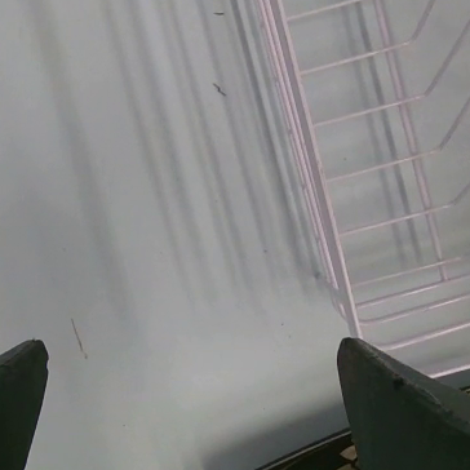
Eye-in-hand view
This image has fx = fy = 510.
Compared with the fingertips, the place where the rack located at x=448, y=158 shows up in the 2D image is higher.
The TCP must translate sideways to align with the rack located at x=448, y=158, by 0.153 metres right.
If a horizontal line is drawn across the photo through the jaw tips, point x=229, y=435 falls below it.
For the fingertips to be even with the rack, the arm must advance 0.171 metres.
